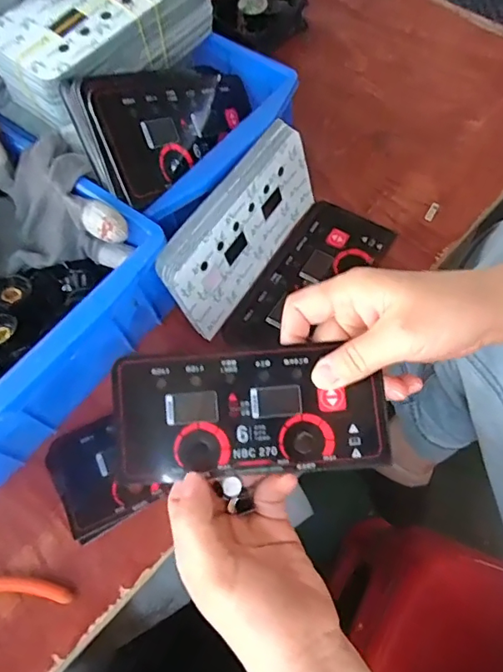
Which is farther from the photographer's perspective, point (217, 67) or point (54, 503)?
point (217, 67)

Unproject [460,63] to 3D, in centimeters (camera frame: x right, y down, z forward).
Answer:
(19.7, -25.5, 48.5)

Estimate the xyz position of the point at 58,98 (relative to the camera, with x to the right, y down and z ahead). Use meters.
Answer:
(-0.125, -0.154, 0.346)

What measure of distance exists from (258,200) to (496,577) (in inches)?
16.55

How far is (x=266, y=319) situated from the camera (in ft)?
1.27

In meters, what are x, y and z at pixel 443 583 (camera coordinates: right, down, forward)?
(0.185, 0.238, 0.465)

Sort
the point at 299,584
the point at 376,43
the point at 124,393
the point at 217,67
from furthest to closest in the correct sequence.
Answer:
the point at 376,43 > the point at 217,67 > the point at 124,393 > the point at 299,584

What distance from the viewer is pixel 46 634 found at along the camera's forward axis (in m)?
0.31

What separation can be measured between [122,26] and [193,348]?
0.727 feet

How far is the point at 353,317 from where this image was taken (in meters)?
0.28

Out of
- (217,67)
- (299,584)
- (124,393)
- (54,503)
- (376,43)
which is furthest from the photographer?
(376,43)

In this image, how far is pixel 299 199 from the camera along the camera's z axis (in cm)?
41.4

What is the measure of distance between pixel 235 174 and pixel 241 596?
26.6 cm

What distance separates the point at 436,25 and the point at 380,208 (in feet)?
0.76

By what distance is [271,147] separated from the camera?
0.37 m

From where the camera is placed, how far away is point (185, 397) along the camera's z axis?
0.941 ft

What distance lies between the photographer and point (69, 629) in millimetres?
307

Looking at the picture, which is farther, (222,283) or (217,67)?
(217,67)

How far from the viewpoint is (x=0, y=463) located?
1.087 ft

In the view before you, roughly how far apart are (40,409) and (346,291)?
21.4cm

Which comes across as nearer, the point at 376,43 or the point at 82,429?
the point at 82,429

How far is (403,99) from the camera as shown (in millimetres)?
473

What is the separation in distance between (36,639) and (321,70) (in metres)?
0.52
